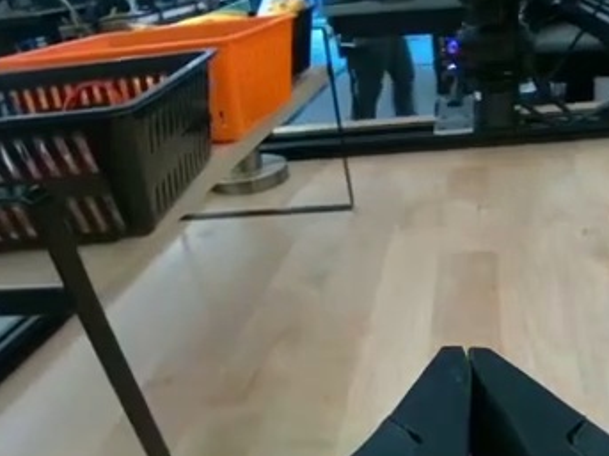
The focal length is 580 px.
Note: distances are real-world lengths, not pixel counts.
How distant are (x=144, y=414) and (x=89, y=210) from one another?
84mm

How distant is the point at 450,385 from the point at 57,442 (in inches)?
14.24

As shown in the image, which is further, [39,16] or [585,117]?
[39,16]

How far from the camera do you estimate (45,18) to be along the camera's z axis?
4986mm

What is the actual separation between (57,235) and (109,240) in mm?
37

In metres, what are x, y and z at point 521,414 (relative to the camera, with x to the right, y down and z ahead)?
(0.028, 0.025, 0.071)

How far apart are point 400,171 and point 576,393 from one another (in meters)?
0.45

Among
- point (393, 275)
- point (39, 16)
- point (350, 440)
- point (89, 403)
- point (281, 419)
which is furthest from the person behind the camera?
point (39, 16)

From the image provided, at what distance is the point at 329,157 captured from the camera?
2.703ft

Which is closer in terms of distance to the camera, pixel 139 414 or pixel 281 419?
pixel 139 414

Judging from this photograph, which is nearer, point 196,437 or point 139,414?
point 139,414

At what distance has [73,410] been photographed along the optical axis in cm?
40.8

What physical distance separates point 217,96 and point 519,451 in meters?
0.31

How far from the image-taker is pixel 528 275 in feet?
1.44

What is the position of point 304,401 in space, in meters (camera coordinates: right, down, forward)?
(0.001, 0.110, 0.363)

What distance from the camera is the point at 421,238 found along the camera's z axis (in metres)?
0.54

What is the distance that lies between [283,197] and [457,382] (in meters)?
0.63

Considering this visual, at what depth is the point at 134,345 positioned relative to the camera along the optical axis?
46.8cm

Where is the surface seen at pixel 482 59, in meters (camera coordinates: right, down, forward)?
(0.216, -0.206, 0.686)

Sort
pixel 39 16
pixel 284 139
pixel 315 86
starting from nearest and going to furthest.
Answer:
pixel 315 86 < pixel 284 139 < pixel 39 16

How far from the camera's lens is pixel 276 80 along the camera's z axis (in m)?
0.42

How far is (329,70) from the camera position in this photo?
588 millimetres

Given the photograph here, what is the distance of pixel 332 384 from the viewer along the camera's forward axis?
373 millimetres
